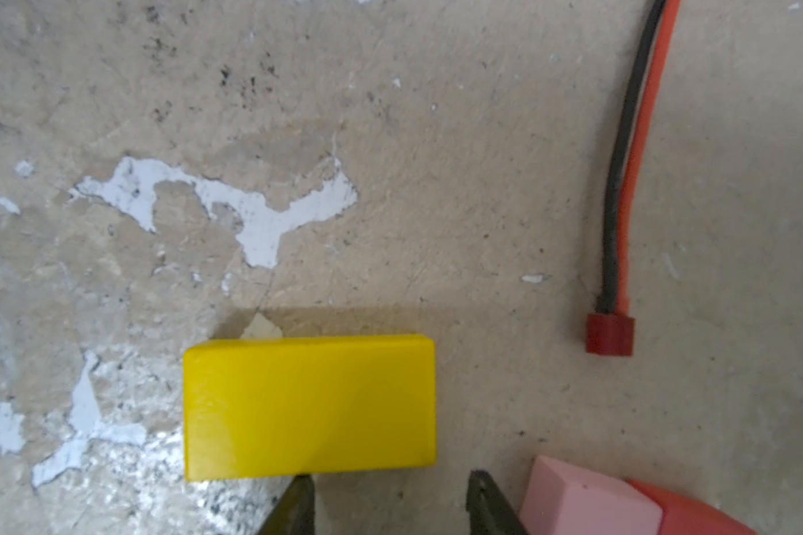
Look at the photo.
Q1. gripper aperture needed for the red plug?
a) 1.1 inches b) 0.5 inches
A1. b)

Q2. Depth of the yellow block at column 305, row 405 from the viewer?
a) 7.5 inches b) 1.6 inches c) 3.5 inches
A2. c)

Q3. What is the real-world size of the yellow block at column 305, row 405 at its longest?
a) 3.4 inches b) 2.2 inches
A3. b)

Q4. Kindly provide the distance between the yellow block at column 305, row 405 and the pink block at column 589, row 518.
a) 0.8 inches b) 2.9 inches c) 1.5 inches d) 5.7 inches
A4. b)

